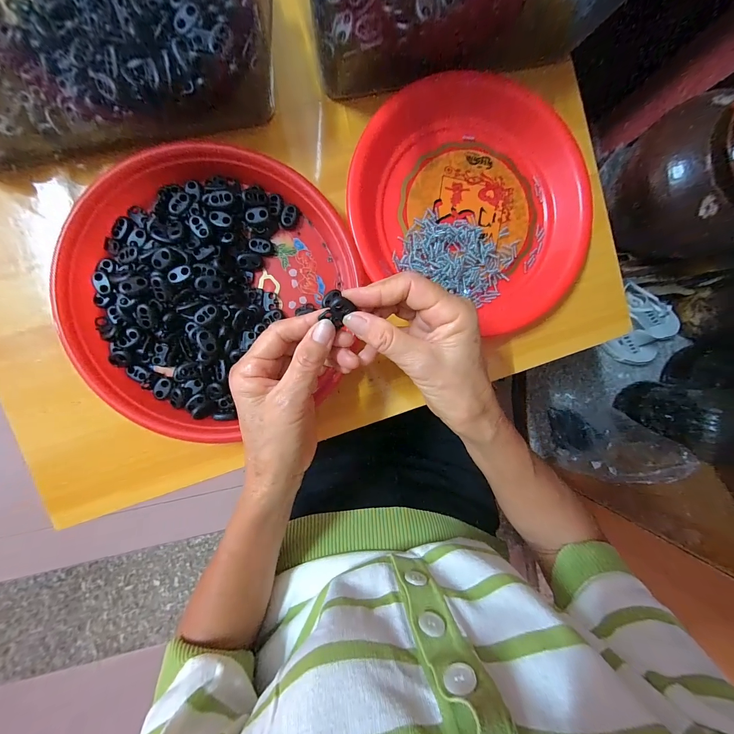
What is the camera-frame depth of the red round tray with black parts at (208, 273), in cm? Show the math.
Edge pixels: (284, 164), (99, 396)
True size parallel to the image plane ≈ 25.5 cm
Size in the image = √((284 − 99)² + (396 − 164)²) = 297 px
Focal length ≈ 310 px
Distance from the camera = focal length × true size / size in the image = 310 × 25.5 / 297 = 26.6 cm
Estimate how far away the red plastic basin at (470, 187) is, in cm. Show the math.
Edge pixels: (483, 72), (483, 336)
True size parallel to the image plane ≈ 25.0 cm
Size in the image = 336 − 72 = 264 px
Distance from the camera = focal length × true size / size in the image = 310 × 25.0 / 264 = 29.4 cm
